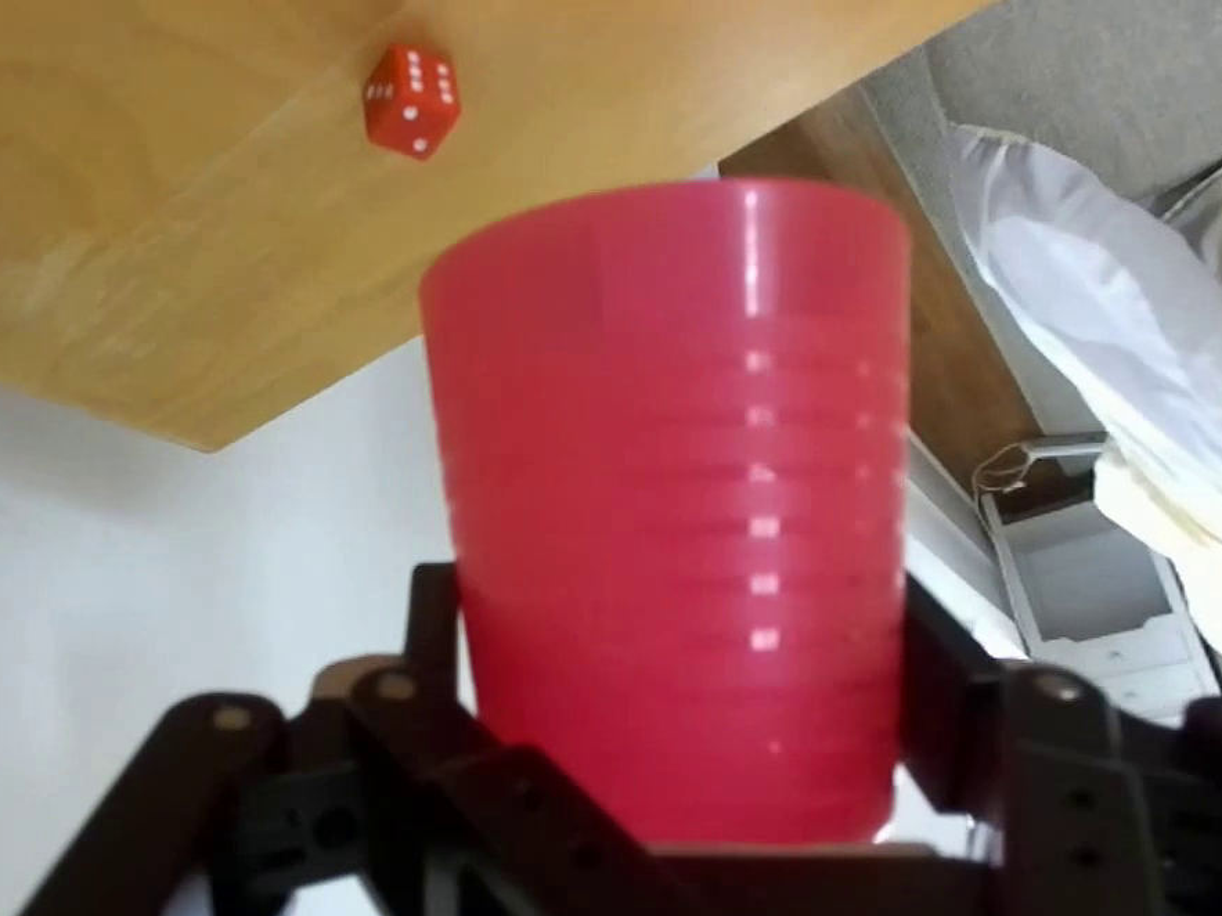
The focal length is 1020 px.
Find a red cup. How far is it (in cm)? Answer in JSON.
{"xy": [669, 320], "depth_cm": 12.0}
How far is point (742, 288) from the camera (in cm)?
11.9
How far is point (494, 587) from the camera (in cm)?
13.9
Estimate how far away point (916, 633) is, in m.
0.141
